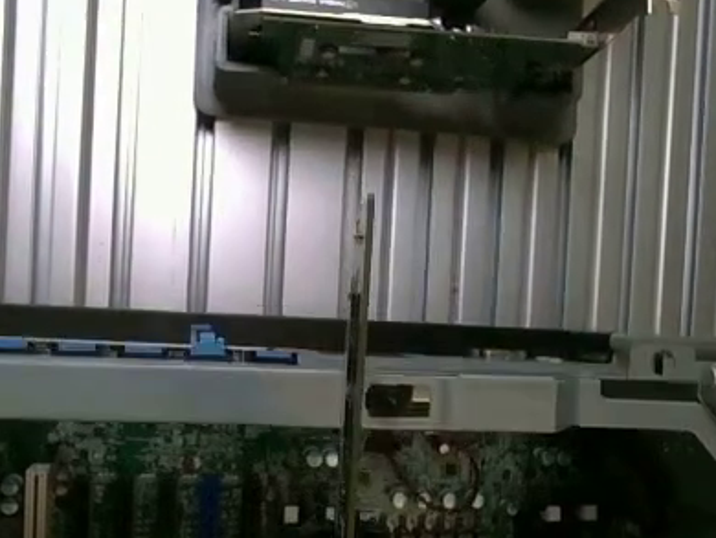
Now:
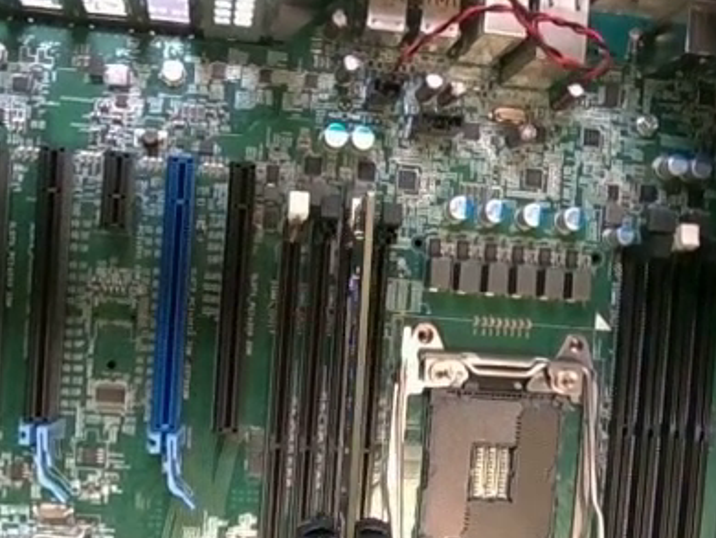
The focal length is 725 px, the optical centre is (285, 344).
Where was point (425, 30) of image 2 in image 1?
hidden
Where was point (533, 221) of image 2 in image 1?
[449, 504]
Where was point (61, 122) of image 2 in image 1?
[127, 455]
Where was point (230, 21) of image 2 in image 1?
hidden
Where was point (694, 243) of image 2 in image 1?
[557, 519]
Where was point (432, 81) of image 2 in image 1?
hidden
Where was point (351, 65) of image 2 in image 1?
hidden
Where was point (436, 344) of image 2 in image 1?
out of view
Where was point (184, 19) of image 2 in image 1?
hidden
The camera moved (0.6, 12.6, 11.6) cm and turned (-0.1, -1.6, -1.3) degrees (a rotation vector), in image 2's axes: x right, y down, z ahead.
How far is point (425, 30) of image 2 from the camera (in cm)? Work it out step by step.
In image 1: hidden, so can't triangulate
Estimated depth ~ 23.5 cm
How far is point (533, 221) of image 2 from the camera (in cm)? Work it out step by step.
In image 1: (449, 504)
Lens distortion: small
Without the rotation = (449, 504) rotated by (0.1, 1.6, 1.3) degrees = (467, 508)
Shift in y = 508 - 221 = 287 px
Pixels from centre = 508 - 344 = 164 px
Depth = (focal length * move down - pixels from centre * move ahead) / shift = (725 * 12.6 - 164 * 11.6) / 287 = (9135 - 1902.4) / 287 = 7232.6 / 287 = 25.2 cm
